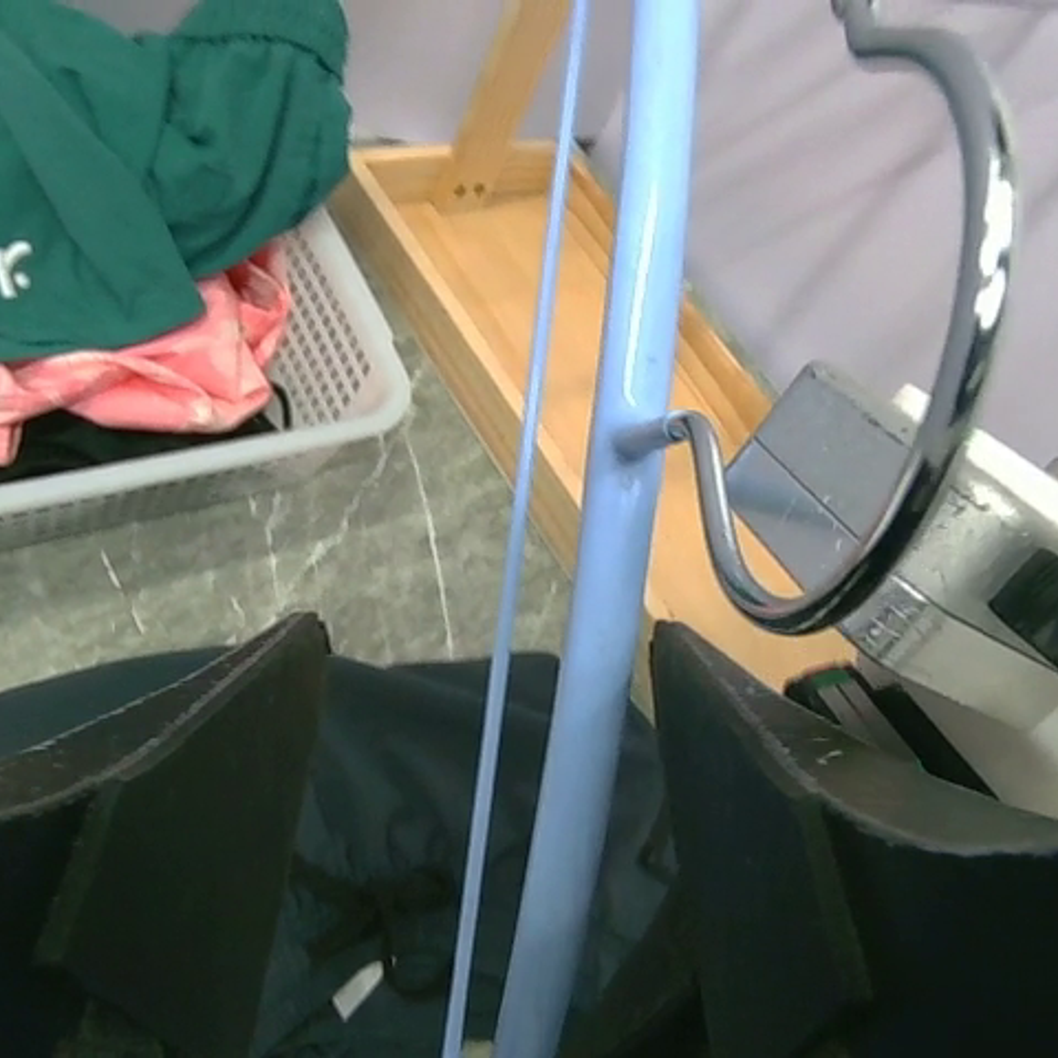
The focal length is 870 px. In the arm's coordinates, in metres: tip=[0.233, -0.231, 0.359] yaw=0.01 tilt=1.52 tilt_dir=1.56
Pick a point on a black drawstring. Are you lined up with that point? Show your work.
Black drawstring: at (375, 904)
Spot straight below the gripper: (229, 967)
Error right in the image: about 0.054 m
Error up in the image: about 0.022 m
Image right, in the arm's axes = (cos(yaw), sin(yaw)) = (cos(0.01), sin(0.01)) = (1.000, 0.010)
Image up, in the arm's axes = (-sin(yaw), cos(yaw)) = (-0.010, 1.000)
Move = error right * image right + error up * image up = 0.054 * (1.000, 0.010) + 0.022 * (-0.010, 1.000) = (0.054, 0.023) m
New position = tip + move = (0.233, -0.231) + (0.054, 0.023) = (0.287, -0.208) m
Length of the move = sqrt(0.054^2 + 0.023^2) = 0.059 m
Lined up (within 0.02 m)? 0.059 >= 0.02, so no
